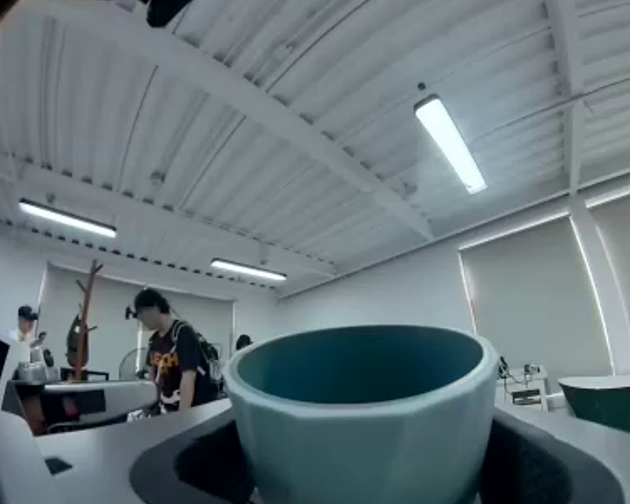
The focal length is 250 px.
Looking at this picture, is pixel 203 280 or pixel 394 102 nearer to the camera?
pixel 394 102

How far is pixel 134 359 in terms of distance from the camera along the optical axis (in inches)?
174.66

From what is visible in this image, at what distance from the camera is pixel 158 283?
16.474 feet

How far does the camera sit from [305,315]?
19.328 ft

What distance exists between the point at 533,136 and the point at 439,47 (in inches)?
61.58

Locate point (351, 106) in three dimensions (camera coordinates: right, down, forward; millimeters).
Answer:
(277, -1278, 2054)

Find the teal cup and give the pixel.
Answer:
(364, 466)

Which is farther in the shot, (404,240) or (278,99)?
(404,240)

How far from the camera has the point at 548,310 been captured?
2.433 metres

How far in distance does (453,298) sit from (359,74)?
3.284 meters

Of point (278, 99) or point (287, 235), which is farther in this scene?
point (287, 235)

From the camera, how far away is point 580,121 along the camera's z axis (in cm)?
149.8

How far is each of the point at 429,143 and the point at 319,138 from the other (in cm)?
113.0

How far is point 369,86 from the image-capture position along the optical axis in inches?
73.30

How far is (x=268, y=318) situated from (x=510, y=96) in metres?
6.257

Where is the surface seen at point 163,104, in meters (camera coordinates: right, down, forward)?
(-1.366, -1.293, 1.989)

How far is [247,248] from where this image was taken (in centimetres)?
407.8

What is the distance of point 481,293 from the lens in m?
3.209
